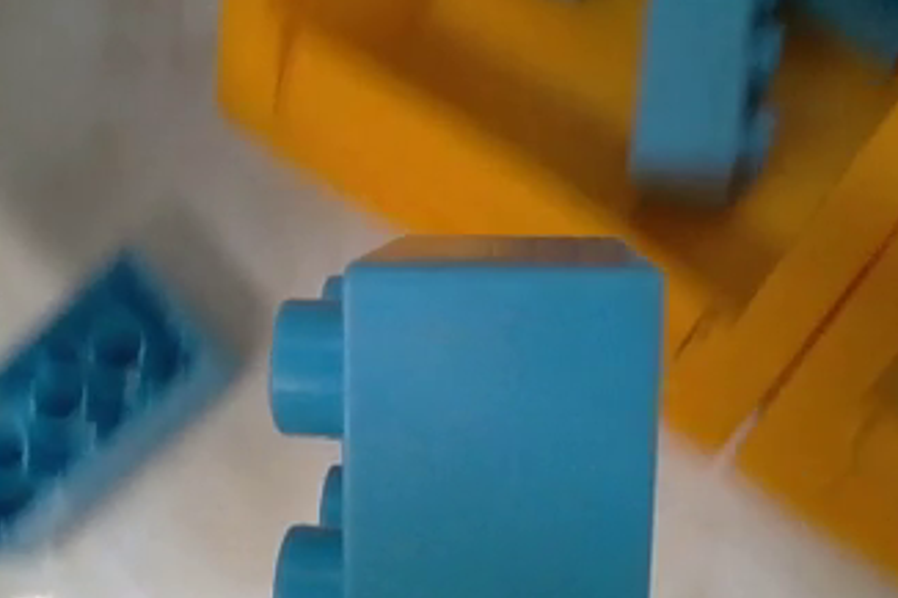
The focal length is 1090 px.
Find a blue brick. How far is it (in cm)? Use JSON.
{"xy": [122, 370], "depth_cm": 22.8}
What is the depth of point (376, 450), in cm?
6.8
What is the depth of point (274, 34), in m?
0.200
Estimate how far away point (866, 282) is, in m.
0.154
